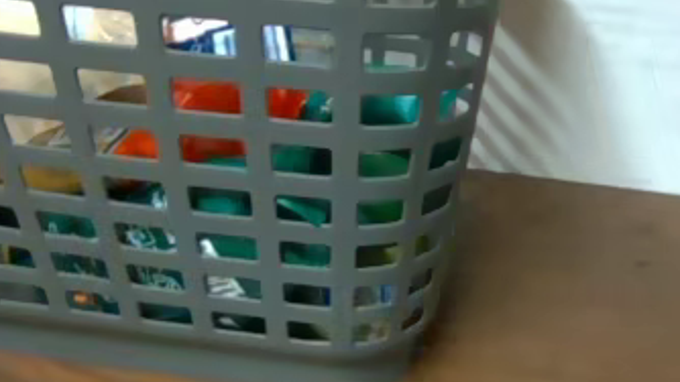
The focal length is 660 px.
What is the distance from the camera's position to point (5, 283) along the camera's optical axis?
13.86 inches

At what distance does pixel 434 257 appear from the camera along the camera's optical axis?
12.25 inches

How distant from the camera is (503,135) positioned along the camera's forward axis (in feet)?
1.997

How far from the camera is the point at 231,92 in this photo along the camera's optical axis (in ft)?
0.926

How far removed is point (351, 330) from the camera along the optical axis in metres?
0.311

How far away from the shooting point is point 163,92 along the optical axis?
0.878ft

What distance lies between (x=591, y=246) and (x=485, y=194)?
0.116 meters

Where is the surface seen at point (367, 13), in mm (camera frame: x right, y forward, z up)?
(10, 232, 60)

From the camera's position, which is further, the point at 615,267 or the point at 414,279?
the point at 615,267

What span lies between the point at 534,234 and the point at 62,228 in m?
0.337

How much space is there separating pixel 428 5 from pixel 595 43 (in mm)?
374

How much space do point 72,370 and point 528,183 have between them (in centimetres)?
40.3

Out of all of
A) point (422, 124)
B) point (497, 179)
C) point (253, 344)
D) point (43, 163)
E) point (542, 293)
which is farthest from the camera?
point (497, 179)

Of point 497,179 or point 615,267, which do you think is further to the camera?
point 497,179

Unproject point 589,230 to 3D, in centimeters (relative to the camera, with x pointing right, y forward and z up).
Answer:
(20.5, 51.9, -3.2)

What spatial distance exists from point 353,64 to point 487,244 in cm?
29.2

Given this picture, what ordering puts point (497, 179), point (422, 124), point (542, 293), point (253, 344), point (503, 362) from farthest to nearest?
point (497, 179) > point (542, 293) > point (503, 362) > point (253, 344) > point (422, 124)

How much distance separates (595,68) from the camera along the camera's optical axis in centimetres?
55.7

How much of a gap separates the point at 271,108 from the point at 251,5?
41 millimetres

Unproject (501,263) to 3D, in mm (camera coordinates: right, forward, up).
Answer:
(119, 473, -53)

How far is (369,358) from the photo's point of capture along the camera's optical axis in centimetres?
33.4

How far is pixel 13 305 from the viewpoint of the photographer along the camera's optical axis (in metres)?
0.353

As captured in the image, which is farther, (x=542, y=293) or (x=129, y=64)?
(x=542, y=293)
